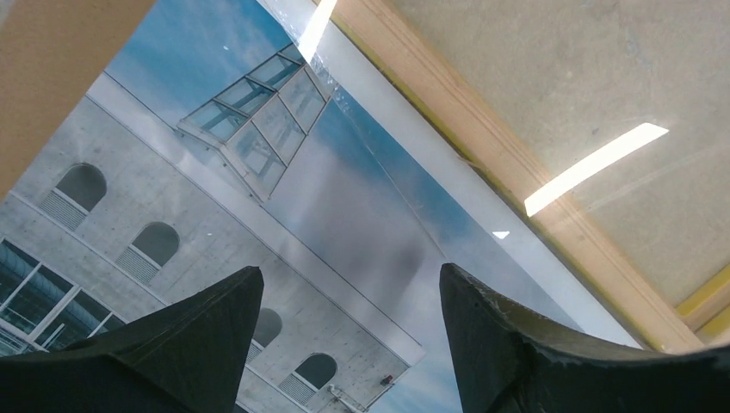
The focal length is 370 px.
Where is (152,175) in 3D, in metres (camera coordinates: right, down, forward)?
(-0.091, -0.014, 0.154)

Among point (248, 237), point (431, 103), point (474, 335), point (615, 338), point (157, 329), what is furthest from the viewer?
point (615, 338)

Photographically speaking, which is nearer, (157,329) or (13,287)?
(157,329)

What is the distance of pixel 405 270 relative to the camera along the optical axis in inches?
6.72

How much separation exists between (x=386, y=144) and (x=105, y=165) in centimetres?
11.7

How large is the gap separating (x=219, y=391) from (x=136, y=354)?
0.144ft

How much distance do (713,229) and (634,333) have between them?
0.205 feet

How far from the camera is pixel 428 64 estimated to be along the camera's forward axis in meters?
0.137

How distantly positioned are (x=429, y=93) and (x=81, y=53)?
137mm

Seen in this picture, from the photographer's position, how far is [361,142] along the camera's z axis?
15.6 cm

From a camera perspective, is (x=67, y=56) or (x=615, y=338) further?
(x=615, y=338)

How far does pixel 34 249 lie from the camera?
0.159 m

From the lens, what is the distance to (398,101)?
6.00 inches

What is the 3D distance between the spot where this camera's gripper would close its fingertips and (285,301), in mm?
43

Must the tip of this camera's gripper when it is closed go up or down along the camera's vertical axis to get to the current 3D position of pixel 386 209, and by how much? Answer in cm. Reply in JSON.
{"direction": "up", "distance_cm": 2.5}

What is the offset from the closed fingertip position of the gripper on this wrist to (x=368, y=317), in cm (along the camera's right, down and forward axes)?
(0.7, 2.6, 2.7)

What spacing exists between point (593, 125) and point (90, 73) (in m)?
0.211

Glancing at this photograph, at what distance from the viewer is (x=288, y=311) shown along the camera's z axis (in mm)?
172

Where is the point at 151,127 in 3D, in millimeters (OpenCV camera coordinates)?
(-89, -33, 149)

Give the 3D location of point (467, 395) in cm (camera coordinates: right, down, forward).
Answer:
(2.9, 5.6, 11.1)

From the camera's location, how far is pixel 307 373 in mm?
181

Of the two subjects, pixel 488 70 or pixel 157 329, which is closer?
pixel 157 329

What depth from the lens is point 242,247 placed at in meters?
0.164

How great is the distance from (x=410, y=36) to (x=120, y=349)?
12.8cm

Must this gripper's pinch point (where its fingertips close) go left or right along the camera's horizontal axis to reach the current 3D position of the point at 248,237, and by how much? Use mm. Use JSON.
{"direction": "left", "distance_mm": 46}

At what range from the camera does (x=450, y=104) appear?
0.141 m

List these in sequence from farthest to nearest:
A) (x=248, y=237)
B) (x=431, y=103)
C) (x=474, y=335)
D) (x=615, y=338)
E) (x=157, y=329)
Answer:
1. (x=615, y=338)
2. (x=248, y=237)
3. (x=431, y=103)
4. (x=474, y=335)
5. (x=157, y=329)
